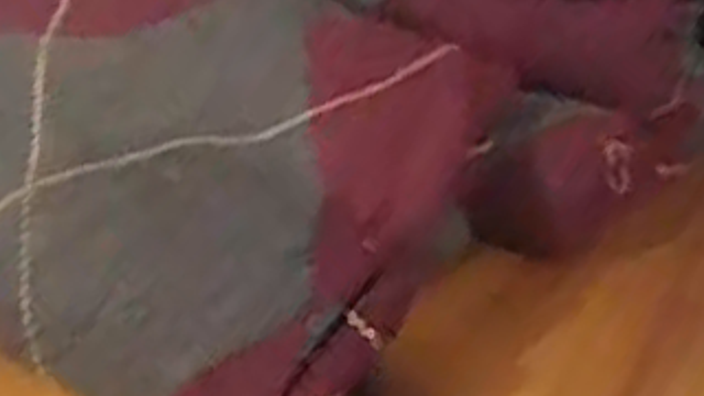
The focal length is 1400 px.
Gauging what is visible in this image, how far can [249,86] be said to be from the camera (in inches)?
22.60

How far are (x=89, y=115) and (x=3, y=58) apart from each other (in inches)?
2.36

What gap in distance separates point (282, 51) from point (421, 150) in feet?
0.24

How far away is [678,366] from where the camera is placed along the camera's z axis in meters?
0.61

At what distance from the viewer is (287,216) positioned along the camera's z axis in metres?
0.54

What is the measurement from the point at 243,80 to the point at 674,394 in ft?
0.77

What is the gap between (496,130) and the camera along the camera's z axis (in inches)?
23.08

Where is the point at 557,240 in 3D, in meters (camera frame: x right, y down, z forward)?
(0.089, 0.019, 0.613)

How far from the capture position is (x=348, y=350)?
0.49 meters

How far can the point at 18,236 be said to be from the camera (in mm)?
532

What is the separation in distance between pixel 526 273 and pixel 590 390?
0.196ft

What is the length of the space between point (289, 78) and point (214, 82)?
0.03 metres

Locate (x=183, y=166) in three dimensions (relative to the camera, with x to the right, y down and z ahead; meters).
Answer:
(-0.066, -0.012, 0.545)

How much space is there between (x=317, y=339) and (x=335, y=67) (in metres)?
0.16

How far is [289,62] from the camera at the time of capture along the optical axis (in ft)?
1.96

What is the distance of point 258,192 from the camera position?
54.2 centimetres

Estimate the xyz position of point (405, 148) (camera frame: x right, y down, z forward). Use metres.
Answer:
(0.022, -0.021, 0.583)

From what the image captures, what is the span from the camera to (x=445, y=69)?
1.887ft
